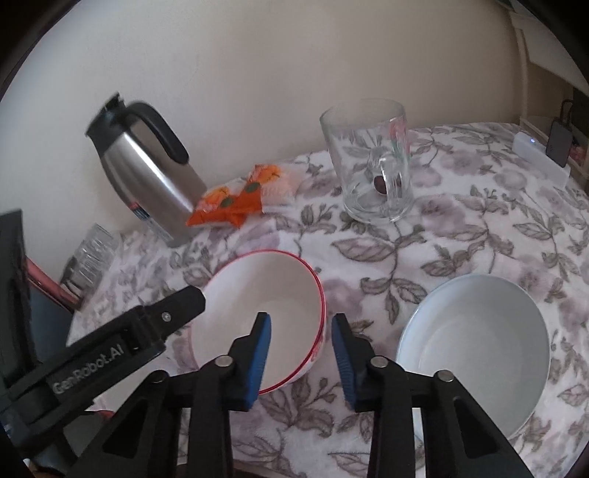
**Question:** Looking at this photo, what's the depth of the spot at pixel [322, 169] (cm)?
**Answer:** About 32.3 centimetres

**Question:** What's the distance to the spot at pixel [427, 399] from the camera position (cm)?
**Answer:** About 6.2 centimetres

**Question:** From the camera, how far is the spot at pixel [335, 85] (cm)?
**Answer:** About 29.1 centimetres

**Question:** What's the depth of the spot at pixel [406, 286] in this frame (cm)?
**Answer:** About 18.3 centimetres

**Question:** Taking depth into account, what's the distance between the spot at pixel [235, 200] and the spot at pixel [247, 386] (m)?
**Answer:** About 0.274 metres

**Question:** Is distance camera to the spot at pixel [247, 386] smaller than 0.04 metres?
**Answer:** Nope

